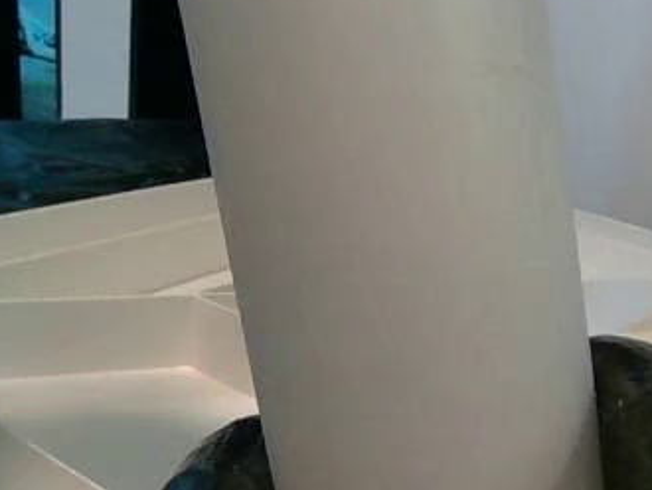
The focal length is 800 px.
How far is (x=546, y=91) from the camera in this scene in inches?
3.09

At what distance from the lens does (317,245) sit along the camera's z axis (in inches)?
2.84

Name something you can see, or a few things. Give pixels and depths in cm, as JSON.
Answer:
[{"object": "leg", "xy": [400, 315], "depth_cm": 7.0}]

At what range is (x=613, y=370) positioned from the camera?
0.080 m

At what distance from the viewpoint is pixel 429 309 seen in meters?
0.070

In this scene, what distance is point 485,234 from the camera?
72 millimetres

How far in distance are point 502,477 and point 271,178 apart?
0.113ft

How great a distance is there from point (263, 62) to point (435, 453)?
0.124 feet

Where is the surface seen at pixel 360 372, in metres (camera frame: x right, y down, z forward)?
(0.003, 0.011, 0.071)

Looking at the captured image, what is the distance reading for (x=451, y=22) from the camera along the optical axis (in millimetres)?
71

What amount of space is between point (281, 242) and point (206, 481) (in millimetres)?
24

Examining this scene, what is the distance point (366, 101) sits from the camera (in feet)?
0.231

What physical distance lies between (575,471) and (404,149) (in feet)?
0.113

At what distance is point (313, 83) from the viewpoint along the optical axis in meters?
0.071

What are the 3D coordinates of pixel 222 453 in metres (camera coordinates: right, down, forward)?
(-0.011, 0.021, 0.081)
